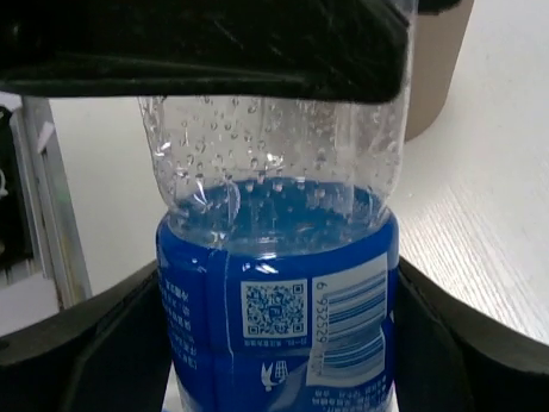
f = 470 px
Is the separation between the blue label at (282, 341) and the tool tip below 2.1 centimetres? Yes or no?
No.
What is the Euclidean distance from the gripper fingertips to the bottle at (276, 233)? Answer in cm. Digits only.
4.3
